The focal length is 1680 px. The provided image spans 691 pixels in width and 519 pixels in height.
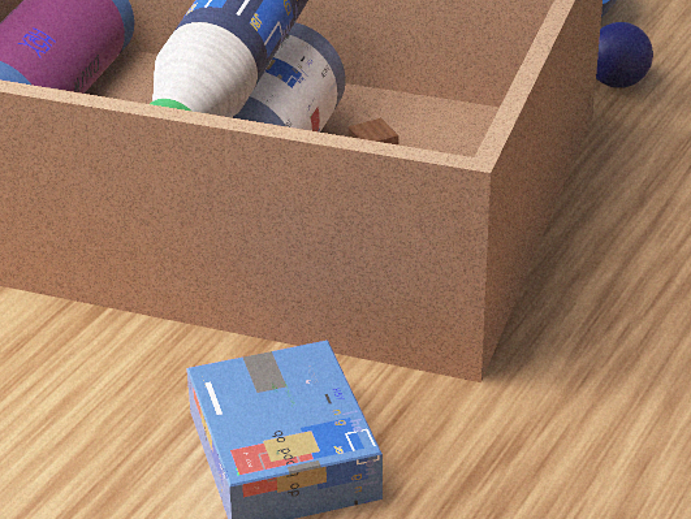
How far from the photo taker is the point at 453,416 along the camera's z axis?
0.791 metres

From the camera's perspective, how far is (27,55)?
953 millimetres

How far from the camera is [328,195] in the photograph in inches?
30.59

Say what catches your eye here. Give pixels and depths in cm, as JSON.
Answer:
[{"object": "box", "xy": [284, 436], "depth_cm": 73.9}, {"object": "ball", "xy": [623, 55], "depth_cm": 101.1}, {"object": "bottle", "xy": [236, 24], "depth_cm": 86.4}]

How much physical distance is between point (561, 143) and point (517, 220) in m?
0.105

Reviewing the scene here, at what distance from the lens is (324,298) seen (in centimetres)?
81.3

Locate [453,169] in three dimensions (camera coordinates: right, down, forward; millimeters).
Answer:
(48, -40, 746)

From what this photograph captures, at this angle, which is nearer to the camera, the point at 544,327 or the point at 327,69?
the point at 544,327

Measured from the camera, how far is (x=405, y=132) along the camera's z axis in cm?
99.4

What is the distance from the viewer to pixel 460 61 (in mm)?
1007

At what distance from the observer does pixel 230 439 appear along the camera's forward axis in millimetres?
738

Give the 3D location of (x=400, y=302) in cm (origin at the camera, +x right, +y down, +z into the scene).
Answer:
(2.6, 2.0, 79.9)

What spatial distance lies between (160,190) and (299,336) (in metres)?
0.100

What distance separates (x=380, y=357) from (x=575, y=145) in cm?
21.6

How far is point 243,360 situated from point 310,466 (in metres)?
0.079

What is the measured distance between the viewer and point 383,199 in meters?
0.768
